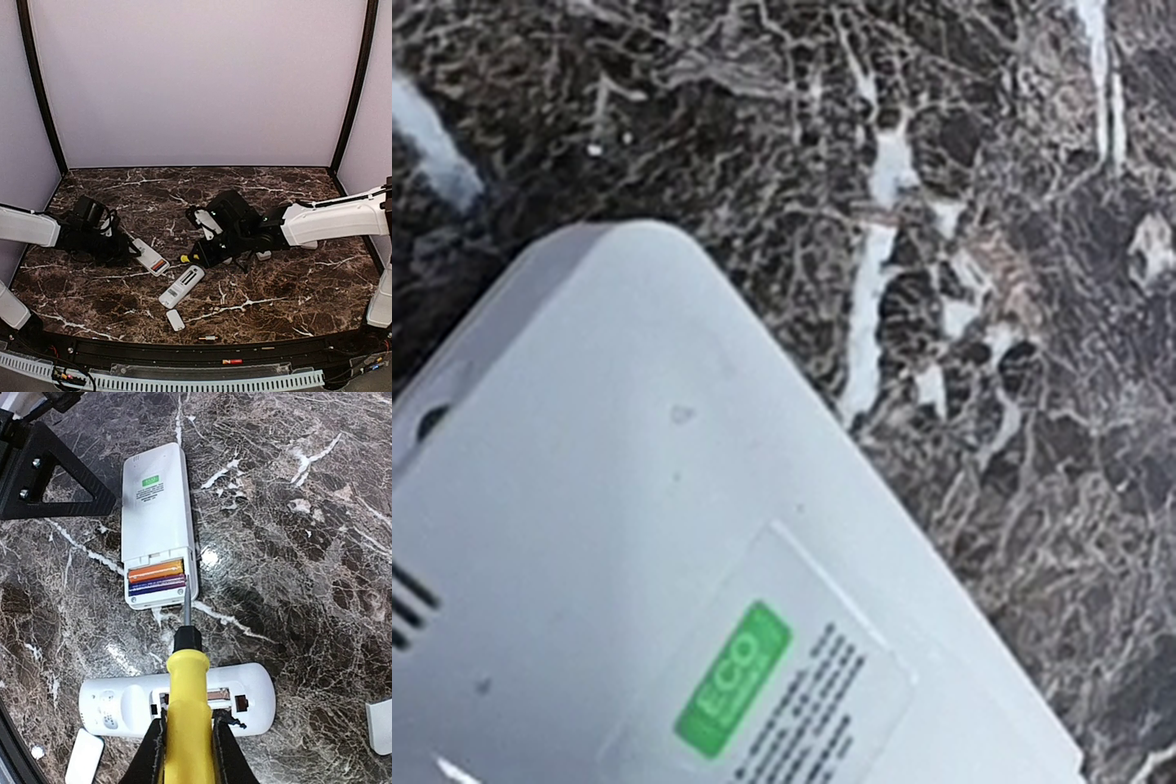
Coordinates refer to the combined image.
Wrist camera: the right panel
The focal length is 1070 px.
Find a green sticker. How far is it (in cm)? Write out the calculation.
Position in the image: (738, 679)
Edges: (693, 745), (776, 614)
Size in the image = sqrt((776 - 693)^2 + (745 - 614)^2) = 155 px
Physical size ≈ 1.5 cm
Depth = focal length * physical size / size in the image = 1070 * 1.5 / 155 = 10.4 cm
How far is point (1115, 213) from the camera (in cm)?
16.1
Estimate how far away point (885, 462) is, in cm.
13.4
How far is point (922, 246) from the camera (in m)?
0.133
